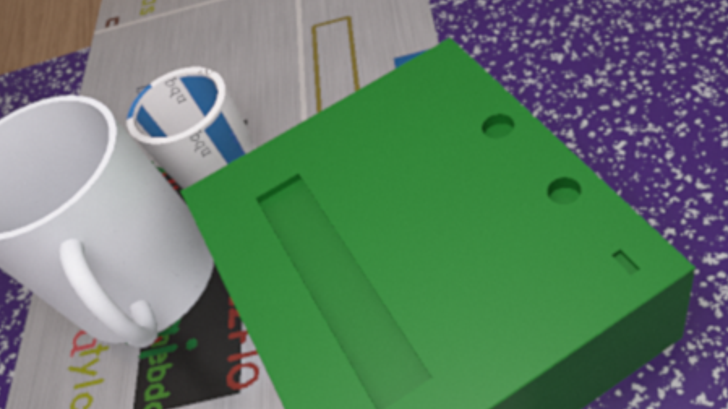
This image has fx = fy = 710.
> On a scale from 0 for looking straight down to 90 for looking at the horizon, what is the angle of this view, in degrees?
40°.
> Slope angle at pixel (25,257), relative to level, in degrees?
90°.
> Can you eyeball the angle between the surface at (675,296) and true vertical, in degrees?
0°.
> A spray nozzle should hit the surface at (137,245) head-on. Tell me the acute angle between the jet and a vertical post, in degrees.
90°.
